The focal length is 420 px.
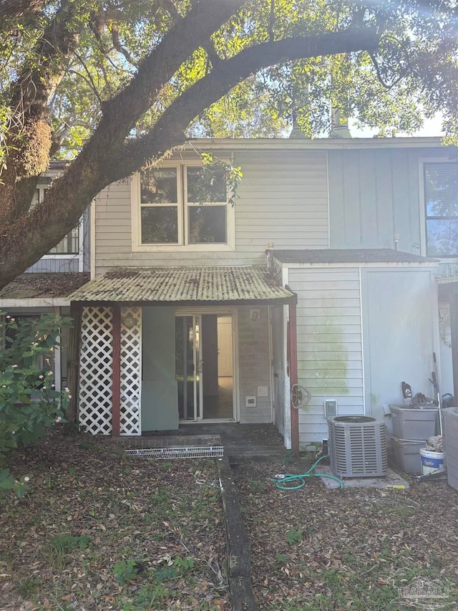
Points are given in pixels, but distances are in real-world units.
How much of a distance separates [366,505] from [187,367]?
484 cm

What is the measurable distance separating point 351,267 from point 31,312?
713cm

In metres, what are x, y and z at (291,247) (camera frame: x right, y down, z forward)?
(1.31, -1.21, 8.77)

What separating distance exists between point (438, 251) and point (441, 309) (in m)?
1.30

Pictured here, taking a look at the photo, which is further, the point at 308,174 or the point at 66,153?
the point at 66,153

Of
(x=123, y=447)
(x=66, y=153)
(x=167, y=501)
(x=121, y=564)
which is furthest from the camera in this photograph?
(x=66, y=153)

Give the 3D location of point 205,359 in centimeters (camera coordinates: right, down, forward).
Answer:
(-55, 123, 959)

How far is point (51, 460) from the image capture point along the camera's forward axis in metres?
5.50

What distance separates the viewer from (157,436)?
7.32 m

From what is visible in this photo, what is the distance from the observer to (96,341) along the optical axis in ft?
24.4

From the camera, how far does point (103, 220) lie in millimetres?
8664

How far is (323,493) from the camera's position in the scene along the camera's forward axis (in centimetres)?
528

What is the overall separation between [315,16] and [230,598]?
8092 millimetres

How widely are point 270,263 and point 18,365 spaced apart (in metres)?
4.97

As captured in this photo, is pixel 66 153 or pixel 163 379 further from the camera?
pixel 66 153

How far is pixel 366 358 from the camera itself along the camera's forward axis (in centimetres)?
683

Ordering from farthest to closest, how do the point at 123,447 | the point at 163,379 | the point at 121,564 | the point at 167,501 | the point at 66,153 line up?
the point at 66,153, the point at 163,379, the point at 123,447, the point at 167,501, the point at 121,564

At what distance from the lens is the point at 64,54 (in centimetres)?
604

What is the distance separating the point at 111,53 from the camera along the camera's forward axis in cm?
836

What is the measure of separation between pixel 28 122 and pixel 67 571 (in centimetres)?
527

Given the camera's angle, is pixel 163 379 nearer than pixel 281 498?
No

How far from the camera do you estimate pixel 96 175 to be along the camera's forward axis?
4.84 metres

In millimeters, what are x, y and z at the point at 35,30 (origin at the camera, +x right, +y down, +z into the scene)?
(-2733, -3880, 5918)
